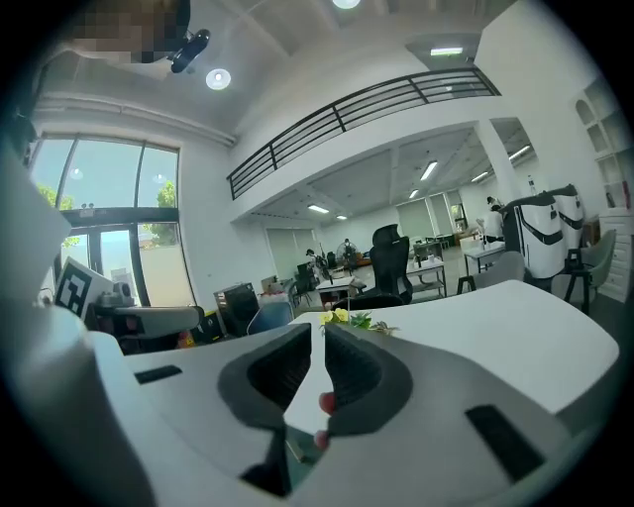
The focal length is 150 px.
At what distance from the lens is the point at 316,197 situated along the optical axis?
368.9cm

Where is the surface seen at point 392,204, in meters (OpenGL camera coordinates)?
(2.704, 1.676, -4.873)

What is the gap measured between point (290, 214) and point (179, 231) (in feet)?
10.708

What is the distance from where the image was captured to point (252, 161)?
3.073 metres

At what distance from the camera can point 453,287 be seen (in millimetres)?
2129

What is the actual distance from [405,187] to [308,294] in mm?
4571

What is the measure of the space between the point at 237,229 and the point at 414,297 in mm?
4100

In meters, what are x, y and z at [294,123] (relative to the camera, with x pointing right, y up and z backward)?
(-0.455, 2.628, -2.494)

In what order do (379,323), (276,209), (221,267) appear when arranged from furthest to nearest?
(276,209)
(221,267)
(379,323)

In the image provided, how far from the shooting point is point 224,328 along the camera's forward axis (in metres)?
2.371

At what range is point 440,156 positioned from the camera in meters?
2.552

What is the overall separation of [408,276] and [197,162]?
4.875 meters

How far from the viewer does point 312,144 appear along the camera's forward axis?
2411mm

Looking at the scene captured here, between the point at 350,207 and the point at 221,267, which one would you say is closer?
the point at 221,267

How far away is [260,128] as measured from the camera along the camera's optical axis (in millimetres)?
2884

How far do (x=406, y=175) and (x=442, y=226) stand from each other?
87.01 inches

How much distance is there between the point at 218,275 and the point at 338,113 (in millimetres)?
3965

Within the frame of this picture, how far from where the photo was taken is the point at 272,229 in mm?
4665

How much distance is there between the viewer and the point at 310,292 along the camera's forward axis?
4.632 metres

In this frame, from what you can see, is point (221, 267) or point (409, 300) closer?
point (409, 300)

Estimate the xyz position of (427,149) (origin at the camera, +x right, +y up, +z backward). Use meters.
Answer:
(2.250, 2.088, -2.275)

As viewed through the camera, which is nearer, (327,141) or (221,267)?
(327,141)

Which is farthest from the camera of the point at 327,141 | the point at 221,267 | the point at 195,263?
the point at 221,267
